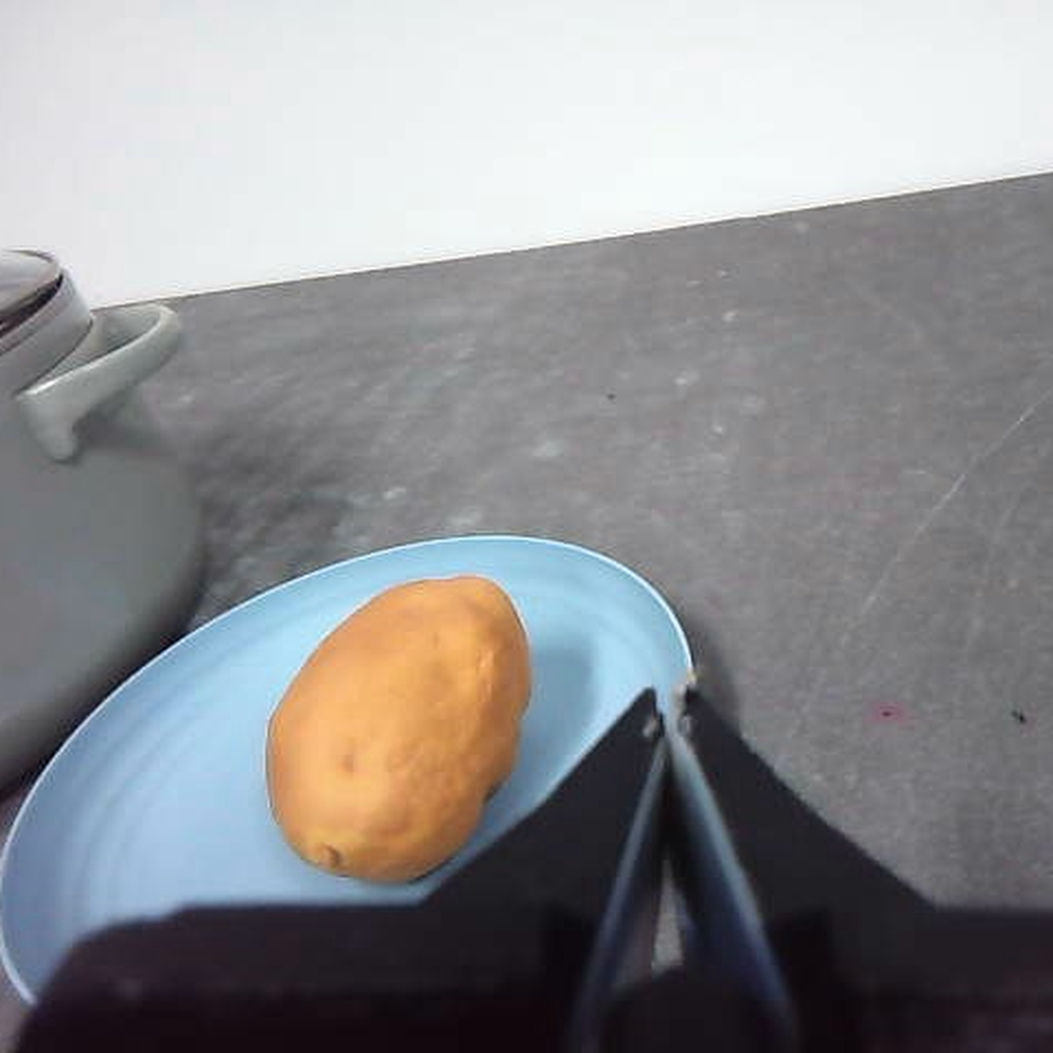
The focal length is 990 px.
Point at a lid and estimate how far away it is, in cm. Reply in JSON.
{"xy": [29, 275], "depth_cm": 35.6}
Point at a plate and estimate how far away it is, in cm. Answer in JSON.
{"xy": [148, 817], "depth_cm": 30.4}
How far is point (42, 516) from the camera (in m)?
0.32
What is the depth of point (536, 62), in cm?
70.2
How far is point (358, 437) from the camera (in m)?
0.53
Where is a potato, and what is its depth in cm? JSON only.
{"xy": [395, 725], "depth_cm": 25.3}
